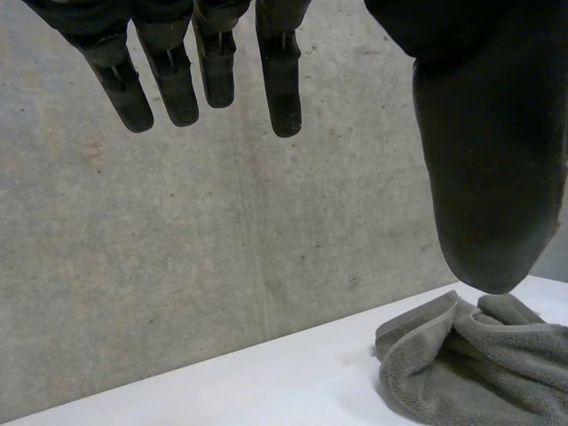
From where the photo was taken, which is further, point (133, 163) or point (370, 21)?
point (370, 21)

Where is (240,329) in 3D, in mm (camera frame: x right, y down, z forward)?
(-86, 223, 682)

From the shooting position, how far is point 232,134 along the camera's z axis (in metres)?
0.66

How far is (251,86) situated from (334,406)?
557 millimetres

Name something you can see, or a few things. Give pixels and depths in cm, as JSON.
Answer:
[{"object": "towel", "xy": [480, 363], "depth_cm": 45.1}]

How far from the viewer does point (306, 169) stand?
71.4 centimetres

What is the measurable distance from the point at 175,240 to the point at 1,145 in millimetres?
300

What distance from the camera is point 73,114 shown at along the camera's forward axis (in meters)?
0.56

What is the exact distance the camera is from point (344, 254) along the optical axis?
0.76 m

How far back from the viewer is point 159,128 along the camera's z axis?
0.61m

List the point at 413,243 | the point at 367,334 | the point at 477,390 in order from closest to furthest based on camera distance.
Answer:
the point at 477,390 < the point at 367,334 < the point at 413,243

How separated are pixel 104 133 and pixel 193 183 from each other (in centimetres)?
16.6

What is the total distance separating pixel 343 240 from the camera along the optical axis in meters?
0.75

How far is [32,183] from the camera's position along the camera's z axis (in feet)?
1.80

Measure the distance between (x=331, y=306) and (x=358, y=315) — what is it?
0.07m

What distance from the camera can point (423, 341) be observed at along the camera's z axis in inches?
18.05

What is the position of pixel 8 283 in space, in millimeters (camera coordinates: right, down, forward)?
(-435, 107, 544)
